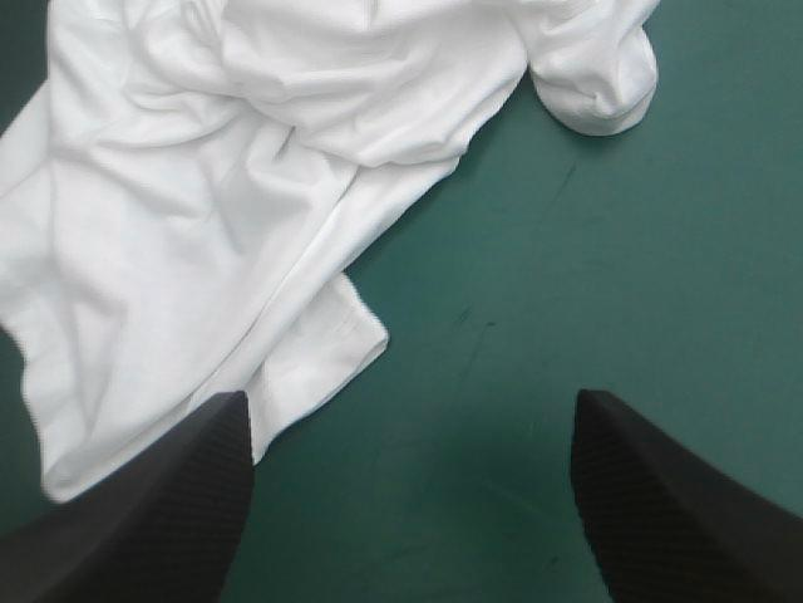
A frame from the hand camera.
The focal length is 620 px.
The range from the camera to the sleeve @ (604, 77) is twenty-nine centimetres.
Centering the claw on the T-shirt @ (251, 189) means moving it eight centimetres left and zero centimetres up.
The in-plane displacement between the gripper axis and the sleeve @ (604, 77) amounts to nine centimetres right and six centimetres up.
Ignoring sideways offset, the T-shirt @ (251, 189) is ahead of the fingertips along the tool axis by twenty-one centimetres.
